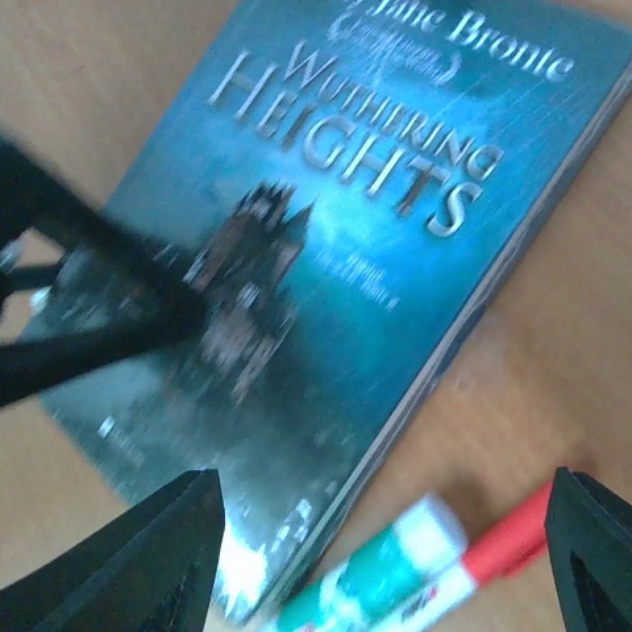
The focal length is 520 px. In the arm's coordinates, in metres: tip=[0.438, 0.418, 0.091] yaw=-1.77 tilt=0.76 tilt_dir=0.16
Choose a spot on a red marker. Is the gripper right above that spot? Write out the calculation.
Red marker: pixel (520, 537)
Where the gripper would land: (460, 477)
Offset right in the image ≈ 0.018 m
Offset up in the image ≈ -0.016 m
Image right, in the arm's axes = (cos(yaw), sin(yaw)) = (cos(-1.77), sin(-1.77)) = (-0.198, -0.980)
Image up, in the arm's axes = (-sin(yaw), cos(yaw)) = (0.980, -0.198)
Move = offset right · image right + offset up · image up = 0.018 · (-0.198, -0.980) + (-0.016) · (0.980, -0.198) = (-0.019, -0.014) m
Goal = tip + move = (0.438, 0.418) + (-0.019, -0.014) = (0.419, 0.404) m
Distance to move = √((-0.019)² + (-0.014)²) = 0.024 m
Lined up (within 0.02 m)? 0.024 ≥ 0.02, so no
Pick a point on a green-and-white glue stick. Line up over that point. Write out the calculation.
Green-and-white glue stick: pixel (378, 577)
Where the gripper would land: (460, 477)
Offset right in the image ≈ -0.021 m
Offset up in the image ≈ -0.027 m
Image right, in the arm's axes = (cos(yaw), sin(yaw)) = (cos(-1.77), sin(-1.77)) = (-0.198, -0.980)
Image up, in the arm's axes = (-sin(yaw), cos(yaw)) = (0.980, -0.198)
Move = offset right · image right + offset up · image up = -0.021 · (-0.198, -0.980) + (-0.027) · (0.980, -0.198) = (-0.022, 0.026) m
Goal = tip + move = (0.438, 0.418) + (-0.022, 0.026) = (0.416, 0.444) m
Distance to move = √((-0.022)² + 0.026²) = 0.034 m
Lined up to begin with (within 0.02 m)? 0.034 ≥ 0.02, so no
